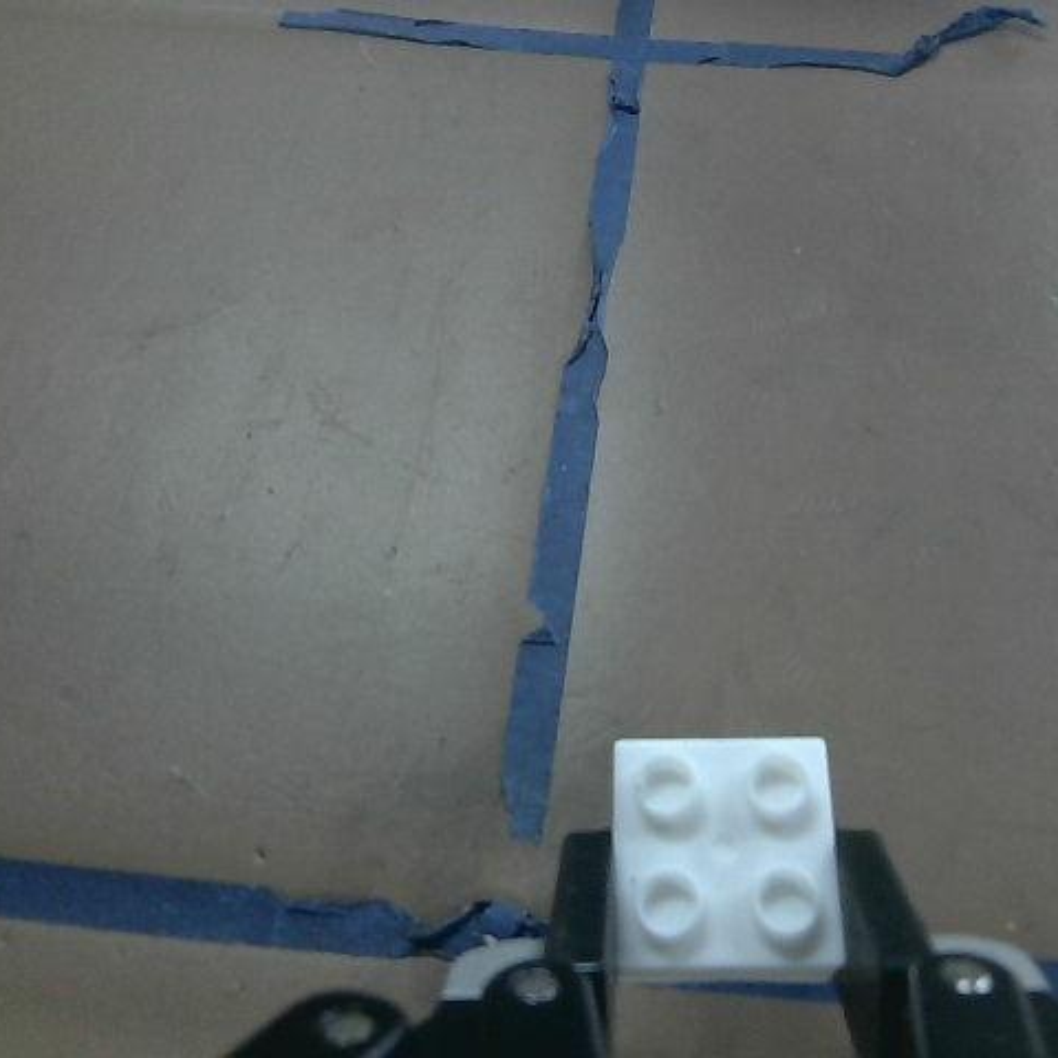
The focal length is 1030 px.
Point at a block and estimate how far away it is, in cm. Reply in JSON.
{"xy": [721, 821], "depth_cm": 14.6}
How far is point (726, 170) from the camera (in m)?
0.272
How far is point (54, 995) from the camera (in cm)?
17.8
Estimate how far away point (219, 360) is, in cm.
24.1
